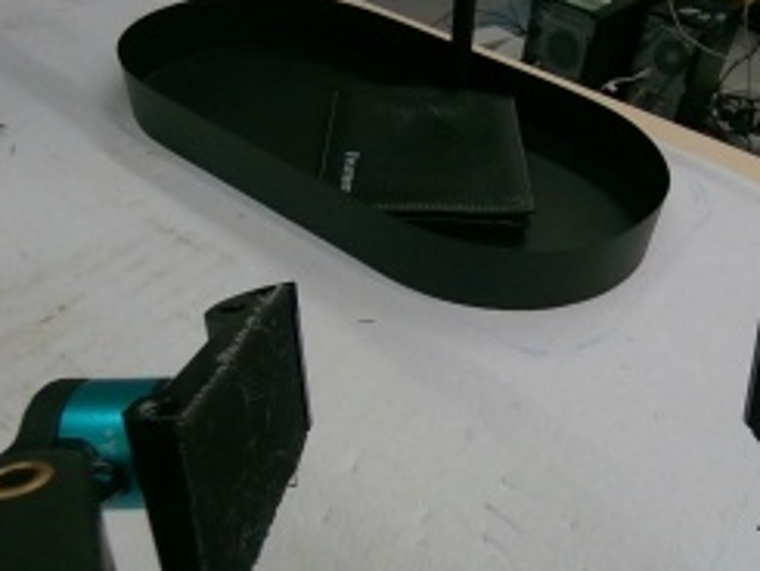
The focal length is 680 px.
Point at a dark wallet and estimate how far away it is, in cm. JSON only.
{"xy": [423, 144], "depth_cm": 32.1}
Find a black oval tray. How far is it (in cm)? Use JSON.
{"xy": [240, 60], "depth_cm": 39.9}
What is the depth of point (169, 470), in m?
0.074
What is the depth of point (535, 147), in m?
0.364
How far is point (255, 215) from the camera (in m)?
0.294
